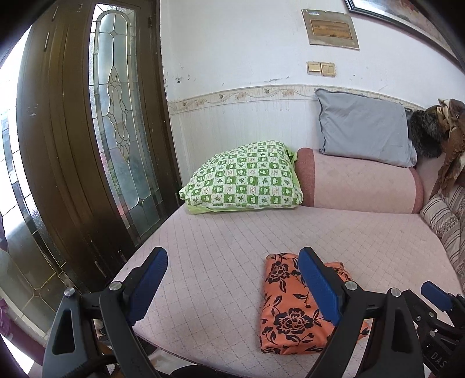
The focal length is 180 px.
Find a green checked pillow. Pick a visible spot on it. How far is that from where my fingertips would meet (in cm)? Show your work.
Where the fingertips would meet: pixel (231, 245), depth ~ 13.1 cm
Green checked pillow: pixel (254, 176), depth ~ 74.0 cm
Forward = object depth - fingertip depth = 74.0 - 13.1 = 60.9 cm
Right of the fingertips ~ 9.5 cm
Down from the fingertips ~ -12.8 cm
Distance = sqrt(forward**2 + right**2 + down**2) = sqrt(60.9**2 + 9.5**2 + (-12.8)**2) = 63.0 cm
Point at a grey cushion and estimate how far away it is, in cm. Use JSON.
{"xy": [359, 126], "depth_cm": 70.7}
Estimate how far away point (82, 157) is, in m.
0.588
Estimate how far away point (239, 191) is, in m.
0.728
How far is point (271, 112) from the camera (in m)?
0.973
